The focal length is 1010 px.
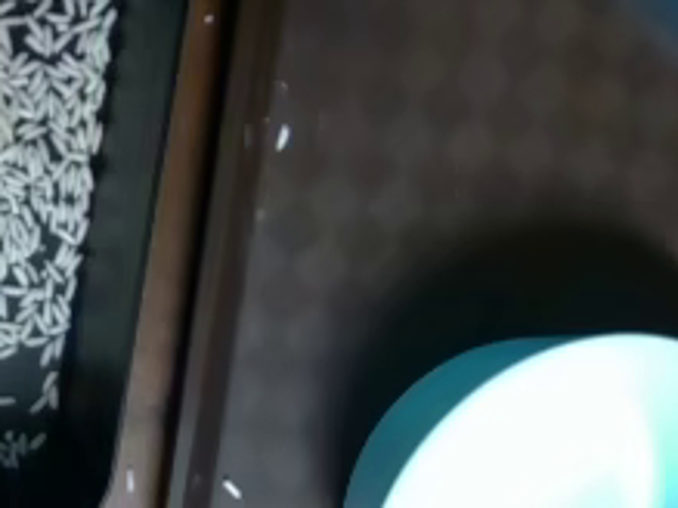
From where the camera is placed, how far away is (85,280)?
240 mm

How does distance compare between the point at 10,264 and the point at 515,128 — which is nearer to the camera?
the point at 10,264

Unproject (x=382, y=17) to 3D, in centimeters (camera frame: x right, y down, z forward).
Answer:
(1.0, -5.8, 25.8)

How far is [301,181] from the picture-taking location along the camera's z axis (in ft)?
0.84

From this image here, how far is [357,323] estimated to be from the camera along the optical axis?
26.7 cm

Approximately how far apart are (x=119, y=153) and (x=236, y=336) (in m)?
0.06

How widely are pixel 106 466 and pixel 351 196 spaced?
0.305 feet

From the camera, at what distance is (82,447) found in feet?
0.78

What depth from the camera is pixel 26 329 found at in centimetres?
23.8

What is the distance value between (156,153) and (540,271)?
0.11 meters

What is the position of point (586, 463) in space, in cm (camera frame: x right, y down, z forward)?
(6.8, 5.9, 29.1)

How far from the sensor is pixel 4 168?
0.756 ft

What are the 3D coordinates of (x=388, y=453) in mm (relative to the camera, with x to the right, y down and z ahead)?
(11, 50, 253)

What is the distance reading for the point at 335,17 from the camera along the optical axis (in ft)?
0.83

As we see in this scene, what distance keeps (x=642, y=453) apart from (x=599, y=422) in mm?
16

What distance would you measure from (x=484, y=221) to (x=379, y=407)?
5.6 centimetres

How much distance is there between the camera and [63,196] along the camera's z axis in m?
0.24

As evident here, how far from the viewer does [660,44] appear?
28.5cm

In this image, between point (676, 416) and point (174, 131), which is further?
point (676, 416)

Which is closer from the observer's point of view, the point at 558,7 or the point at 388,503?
the point at 388,503

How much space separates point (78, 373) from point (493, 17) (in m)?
0.14
